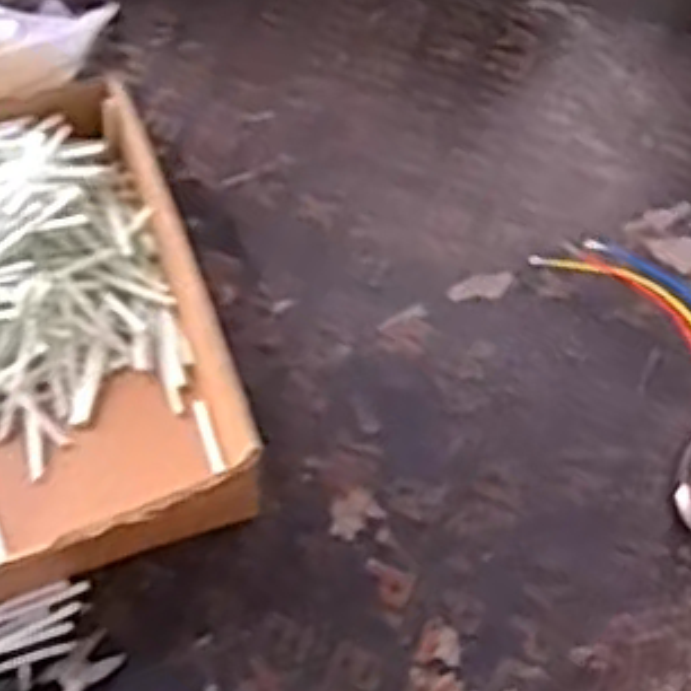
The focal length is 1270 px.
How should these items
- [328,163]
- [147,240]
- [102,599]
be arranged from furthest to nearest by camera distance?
[328,163], [147,240], [102,599]

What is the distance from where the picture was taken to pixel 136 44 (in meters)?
0.99

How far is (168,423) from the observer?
0.84m

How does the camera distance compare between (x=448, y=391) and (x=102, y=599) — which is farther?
(x=448, y=391)

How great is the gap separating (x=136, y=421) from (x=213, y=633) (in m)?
0.15

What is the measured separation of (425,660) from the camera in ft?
2.56

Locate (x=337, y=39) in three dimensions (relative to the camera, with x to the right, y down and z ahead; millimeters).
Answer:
(-6, -245, 1004)

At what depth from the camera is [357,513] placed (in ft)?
2.69

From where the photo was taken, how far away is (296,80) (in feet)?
3.24

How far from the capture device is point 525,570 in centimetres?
80.8

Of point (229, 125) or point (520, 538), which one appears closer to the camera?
point (520, 538)

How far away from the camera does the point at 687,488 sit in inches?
31.81

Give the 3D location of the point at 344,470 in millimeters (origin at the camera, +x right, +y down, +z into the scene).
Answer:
(-1, 81, 833)

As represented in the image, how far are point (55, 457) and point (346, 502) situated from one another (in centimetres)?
19.1

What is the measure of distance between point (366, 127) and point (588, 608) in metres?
0.39

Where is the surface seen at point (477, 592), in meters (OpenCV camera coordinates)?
(0.081, 0.152, 0.801)

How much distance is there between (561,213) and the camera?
3.082 feet

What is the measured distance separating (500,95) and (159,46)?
27.2 centimetres

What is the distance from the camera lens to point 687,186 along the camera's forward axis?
3.122 ft

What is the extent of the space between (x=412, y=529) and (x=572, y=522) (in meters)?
0.10

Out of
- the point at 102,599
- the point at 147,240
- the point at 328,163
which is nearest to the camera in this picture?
the point at 102,599

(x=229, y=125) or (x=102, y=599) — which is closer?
(x=102, y=599)

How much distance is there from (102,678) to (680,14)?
701mm
